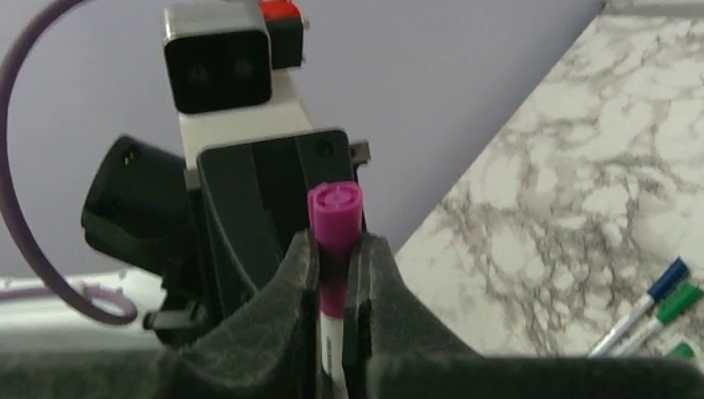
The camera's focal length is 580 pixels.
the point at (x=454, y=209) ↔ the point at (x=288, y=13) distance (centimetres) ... 58.4
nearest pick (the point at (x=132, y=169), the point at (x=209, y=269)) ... point at (x=209, y=269)
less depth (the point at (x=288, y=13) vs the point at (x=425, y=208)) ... point at (x=288, y=13)
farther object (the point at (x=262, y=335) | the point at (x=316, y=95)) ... point at (x=316, y=95)
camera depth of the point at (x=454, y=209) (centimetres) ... 79.9
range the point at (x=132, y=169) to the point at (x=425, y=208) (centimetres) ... 62.0
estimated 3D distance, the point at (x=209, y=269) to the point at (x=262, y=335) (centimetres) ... 17.0
